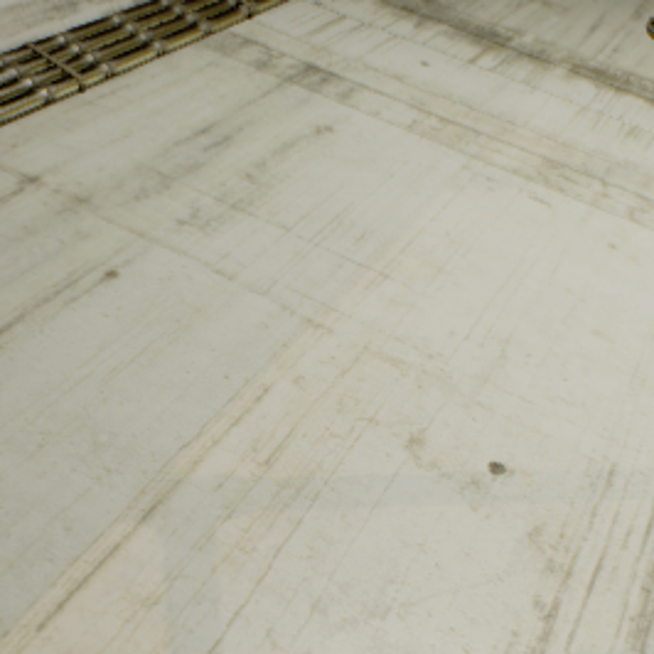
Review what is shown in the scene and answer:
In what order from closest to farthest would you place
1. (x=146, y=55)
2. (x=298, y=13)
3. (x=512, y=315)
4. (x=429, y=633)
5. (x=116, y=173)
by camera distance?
(x=429, y=633), (x=512, y=315), (x=116, y=173), (x=146, y=55), (x=298, y=13)

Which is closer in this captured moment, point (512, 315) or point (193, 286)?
point (193, 286)

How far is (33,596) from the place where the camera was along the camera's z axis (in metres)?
1.66

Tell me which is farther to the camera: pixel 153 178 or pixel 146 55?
pixel 146 55

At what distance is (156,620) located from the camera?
5.49ft

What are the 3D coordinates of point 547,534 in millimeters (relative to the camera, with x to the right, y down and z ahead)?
(599, 579, 2126)

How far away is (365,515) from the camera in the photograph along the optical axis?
2.05 meters

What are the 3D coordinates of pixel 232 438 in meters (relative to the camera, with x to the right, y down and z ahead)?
(-0.27, 0.32, 2.17)

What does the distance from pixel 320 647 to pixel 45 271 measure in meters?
1.56

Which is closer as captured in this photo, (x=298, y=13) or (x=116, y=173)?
(x=116, y=173)

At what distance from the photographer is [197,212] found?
3066 mm

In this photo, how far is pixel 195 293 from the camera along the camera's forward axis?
8.75 feet

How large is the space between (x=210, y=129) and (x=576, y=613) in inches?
101

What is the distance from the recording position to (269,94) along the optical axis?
402cm

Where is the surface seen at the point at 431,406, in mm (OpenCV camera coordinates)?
(317, 263, 2453)

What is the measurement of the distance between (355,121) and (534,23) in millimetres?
2317

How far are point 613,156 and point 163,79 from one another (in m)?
2.24

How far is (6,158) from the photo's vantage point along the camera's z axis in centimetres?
310

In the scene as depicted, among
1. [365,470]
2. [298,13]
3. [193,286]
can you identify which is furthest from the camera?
[298,13]

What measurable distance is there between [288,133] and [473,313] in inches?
53.0

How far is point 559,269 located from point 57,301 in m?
1.93

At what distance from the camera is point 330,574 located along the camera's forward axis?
6.15ft

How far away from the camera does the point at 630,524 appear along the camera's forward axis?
87.4 inches
